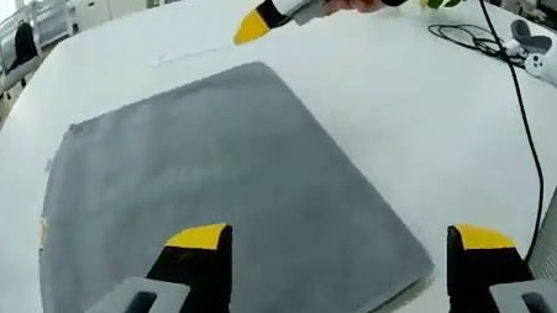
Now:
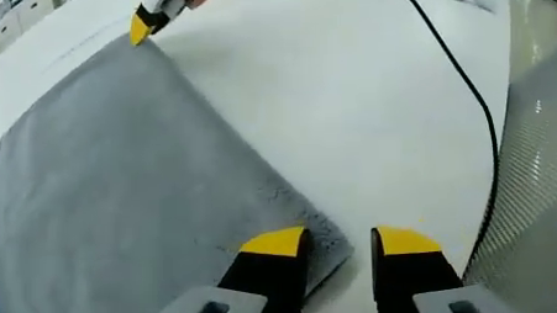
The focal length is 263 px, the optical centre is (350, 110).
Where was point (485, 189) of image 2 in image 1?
[526, 246]
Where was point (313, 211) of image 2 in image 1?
[409, 240]
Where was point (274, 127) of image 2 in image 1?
[386, 176]
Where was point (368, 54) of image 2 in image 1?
[458, 127]
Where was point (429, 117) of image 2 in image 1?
[496, 187]
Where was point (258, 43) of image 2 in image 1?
[372, 102]
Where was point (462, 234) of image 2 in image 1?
hidden
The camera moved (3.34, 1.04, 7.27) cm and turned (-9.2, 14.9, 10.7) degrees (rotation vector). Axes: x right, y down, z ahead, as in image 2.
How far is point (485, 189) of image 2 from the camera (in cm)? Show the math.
Same point in image 1: (526, 246)
Lens distortion: too large to triangulate
Estimated depth ≈ 17.6 cm
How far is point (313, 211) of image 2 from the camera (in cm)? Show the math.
Same point in image 1: (409, 240)
Lens distortion: too large to triangulate
Estimated depth ≈ 14.1 cm
